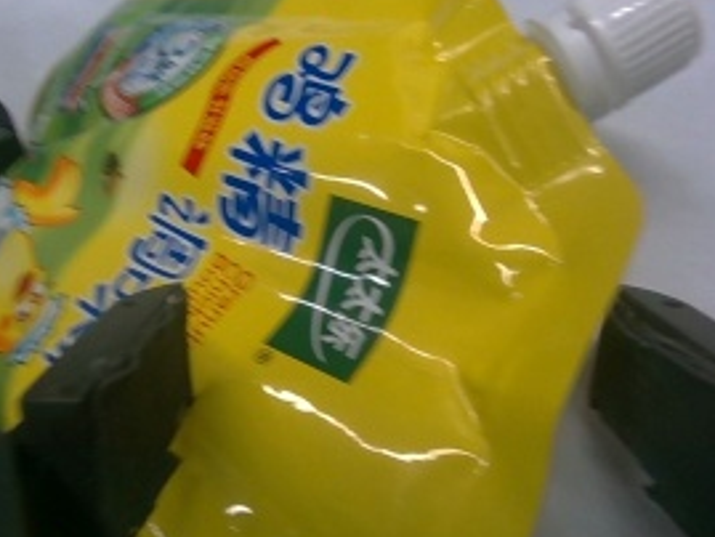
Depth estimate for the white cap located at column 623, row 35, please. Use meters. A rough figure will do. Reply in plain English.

Along the camera's viewing axis, the white cap located at column 623, row 35 is 0.10 m out.

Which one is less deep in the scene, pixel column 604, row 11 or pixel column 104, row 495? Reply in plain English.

In the depth comparison of pixel column 604, row 11 and pixel column 104, row 495, the closer one is pixel column 104, row 495.

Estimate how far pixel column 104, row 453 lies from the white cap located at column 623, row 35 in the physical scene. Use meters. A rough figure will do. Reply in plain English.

Between the white cap located at column 623, row 35 and pixel column 104, row 453, the distance is 0.11 m.

